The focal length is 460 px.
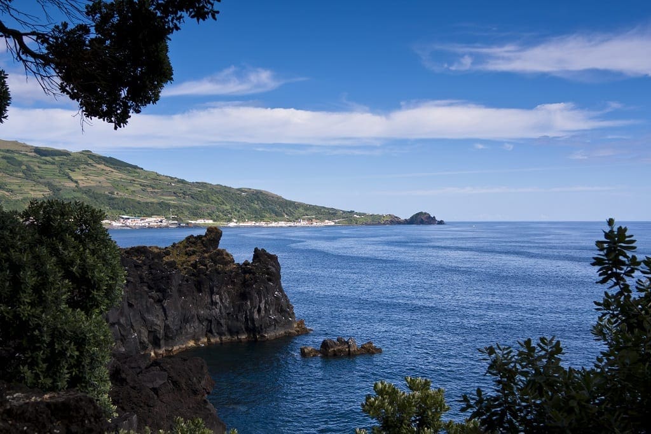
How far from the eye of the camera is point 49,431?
57.6 ft

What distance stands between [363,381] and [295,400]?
10.2m

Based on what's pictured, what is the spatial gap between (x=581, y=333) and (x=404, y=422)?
74.5 meters

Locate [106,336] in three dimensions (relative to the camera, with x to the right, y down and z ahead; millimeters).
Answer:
(-10732, 5841, 22594)

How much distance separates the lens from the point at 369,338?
79812mm

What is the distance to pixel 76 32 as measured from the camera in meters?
17.2

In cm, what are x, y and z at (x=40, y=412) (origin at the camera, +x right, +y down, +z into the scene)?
(-1111, 759, 1797)

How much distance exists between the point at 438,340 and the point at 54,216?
213 ft

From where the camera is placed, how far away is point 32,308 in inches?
816

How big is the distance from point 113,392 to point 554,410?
3247 cm

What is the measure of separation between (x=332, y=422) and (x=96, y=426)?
110 ft

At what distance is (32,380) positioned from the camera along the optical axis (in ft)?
65.9

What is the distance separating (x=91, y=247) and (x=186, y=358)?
2649cm

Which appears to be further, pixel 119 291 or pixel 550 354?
pixel 119 291

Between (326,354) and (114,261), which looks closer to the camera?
(114,261)

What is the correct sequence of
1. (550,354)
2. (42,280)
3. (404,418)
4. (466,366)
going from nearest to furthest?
(550,354) < (404,418) < (42,280) < (466,366)

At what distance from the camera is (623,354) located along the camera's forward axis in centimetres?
809

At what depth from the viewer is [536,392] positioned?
28.3 ft

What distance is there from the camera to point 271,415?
165ft

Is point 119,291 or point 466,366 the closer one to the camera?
point 119,291

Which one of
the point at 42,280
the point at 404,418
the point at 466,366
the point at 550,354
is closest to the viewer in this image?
the point at 550,354

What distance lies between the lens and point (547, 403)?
7.92m

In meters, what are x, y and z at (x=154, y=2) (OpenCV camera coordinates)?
(-6.42, -8.06, 17.33)
